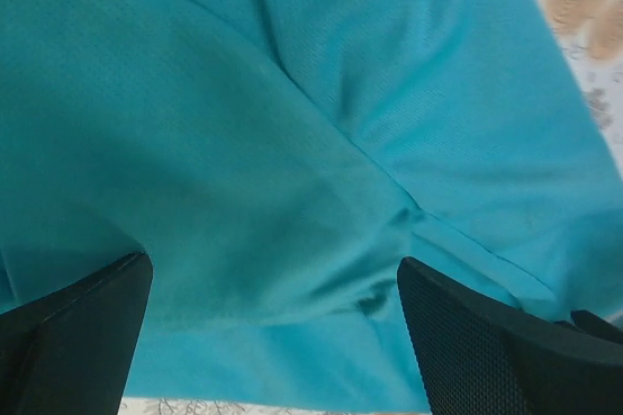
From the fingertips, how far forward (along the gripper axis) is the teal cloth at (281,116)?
1.3 inches more.
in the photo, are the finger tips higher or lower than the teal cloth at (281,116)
The finger tips are lower in the photo.
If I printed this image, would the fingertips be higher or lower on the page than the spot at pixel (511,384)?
The fingertips are higher in the image.
